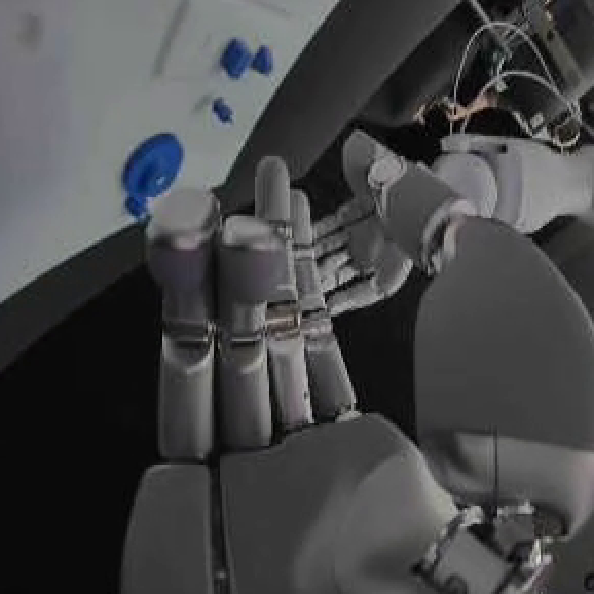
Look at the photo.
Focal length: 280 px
> How far off is the spot at x=344, y=38 from whoever took this picture?
A. 484 mm B. 302 mm
B.
> Please tell me the depth of the spot at x=299, y=95 as seen from the camera.
A. 371 mm B. 807 mm
A.
> Distance between the spot at x=350, y=93 and the spot at x=321, y=23 please
A. 498 mm B. 295 mm C. 843 mm
B.
